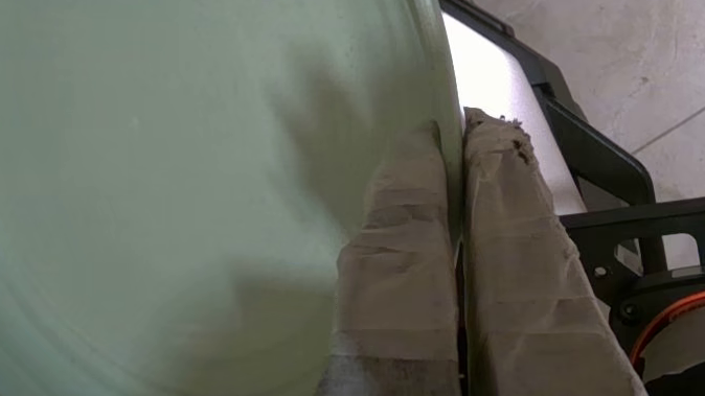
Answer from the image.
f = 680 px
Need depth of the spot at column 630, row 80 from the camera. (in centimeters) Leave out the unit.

70.4

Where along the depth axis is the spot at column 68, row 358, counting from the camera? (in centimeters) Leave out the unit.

21.7

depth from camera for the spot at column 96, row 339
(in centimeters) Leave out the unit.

21.8

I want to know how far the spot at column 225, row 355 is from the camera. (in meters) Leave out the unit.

0.207

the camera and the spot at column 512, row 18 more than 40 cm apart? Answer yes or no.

yes

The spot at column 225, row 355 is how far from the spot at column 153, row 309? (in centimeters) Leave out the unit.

2.7

